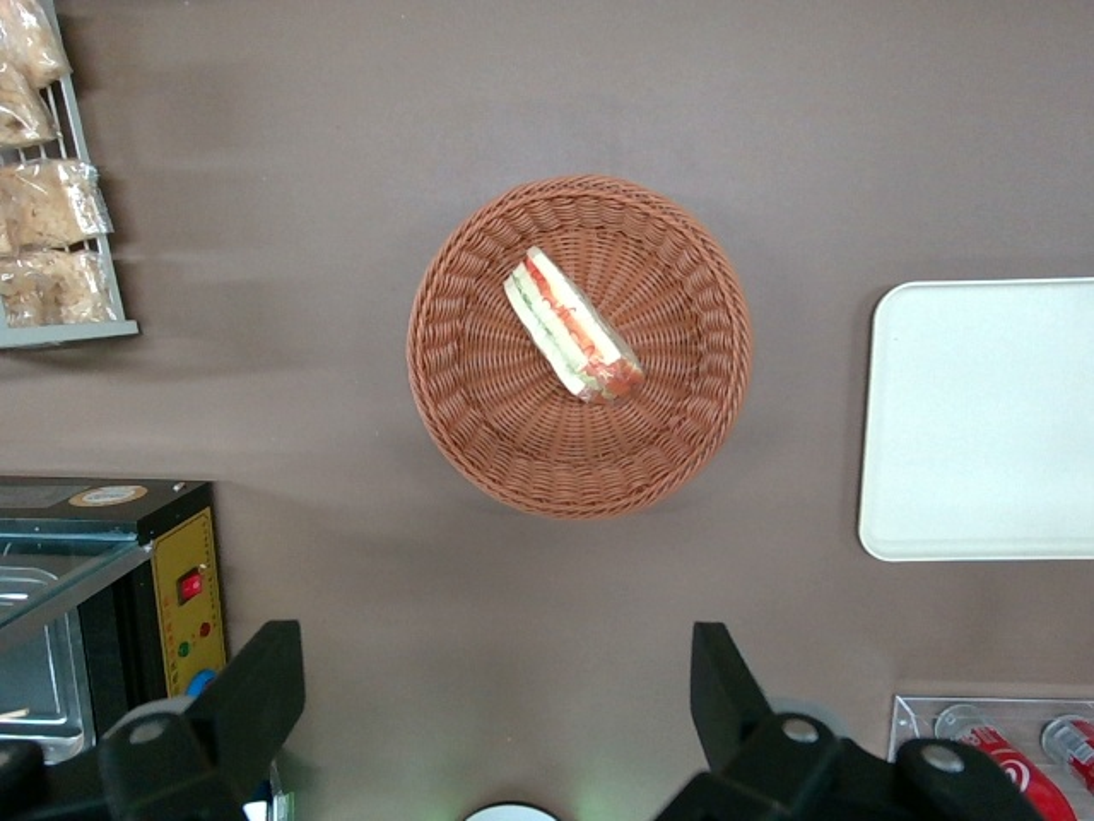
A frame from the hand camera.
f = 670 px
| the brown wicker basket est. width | 11.5 inches |
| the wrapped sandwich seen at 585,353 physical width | 2.1 inches |
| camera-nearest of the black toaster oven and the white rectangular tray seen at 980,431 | The black toaster oven |
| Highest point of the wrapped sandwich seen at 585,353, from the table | 5.1 inches |
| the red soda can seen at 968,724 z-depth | 26.5 inches |
